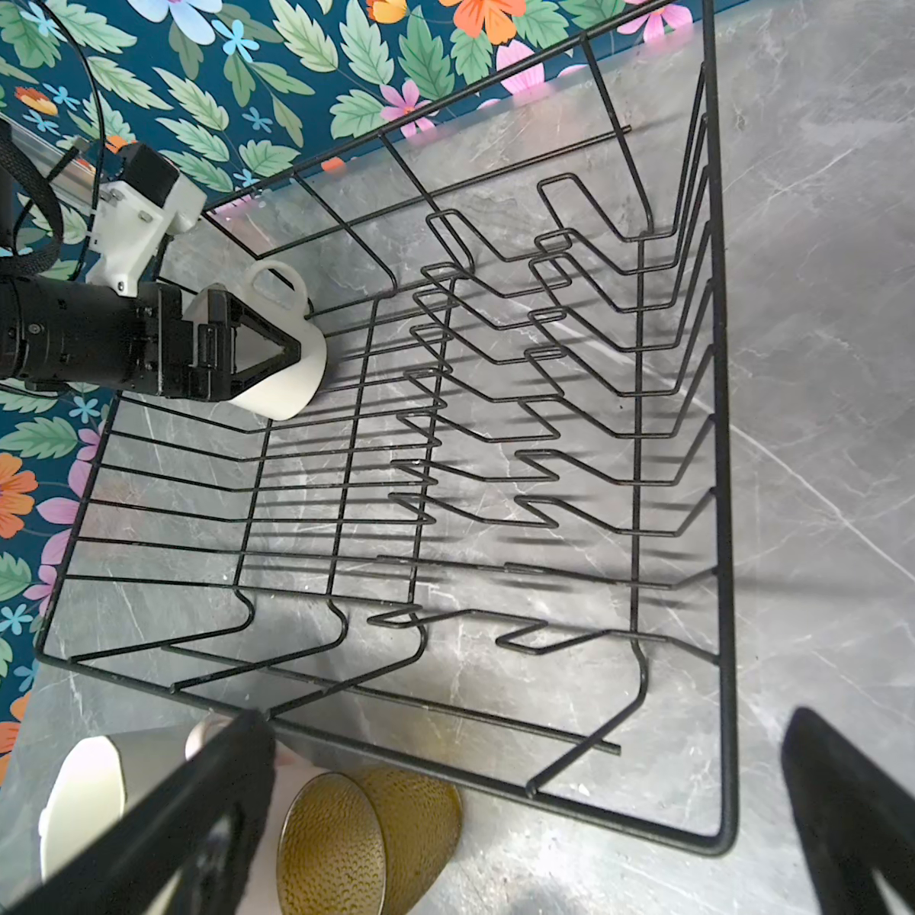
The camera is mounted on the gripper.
The left-right offset of the dish rack at 439,563 with respect to the end effector is 5 cm to the left.
The along-axis distance from the fingertips to the dish rack at 439,563 works out to 22 cm.
